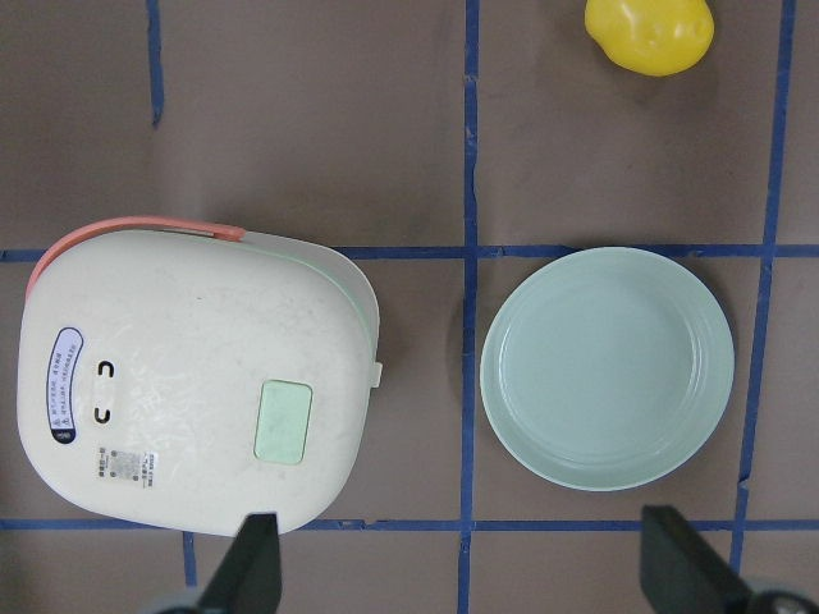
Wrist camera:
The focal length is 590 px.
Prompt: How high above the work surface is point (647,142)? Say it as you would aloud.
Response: Zero centimetres

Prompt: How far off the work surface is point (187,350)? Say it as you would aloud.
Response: Nineteen centimetres

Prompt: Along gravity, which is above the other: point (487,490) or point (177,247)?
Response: Point (177,247)

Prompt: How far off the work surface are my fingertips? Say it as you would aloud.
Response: Thirty-three centimetres

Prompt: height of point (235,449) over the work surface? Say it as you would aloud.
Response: Nineteen centimetres

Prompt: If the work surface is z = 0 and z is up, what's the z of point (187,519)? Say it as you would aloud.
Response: Eighteen centimetres

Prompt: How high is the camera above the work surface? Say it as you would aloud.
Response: Forty-eight centimetres

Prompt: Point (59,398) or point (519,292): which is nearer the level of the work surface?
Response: Point (519,292)

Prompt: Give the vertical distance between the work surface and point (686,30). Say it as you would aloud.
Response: Four centimetres

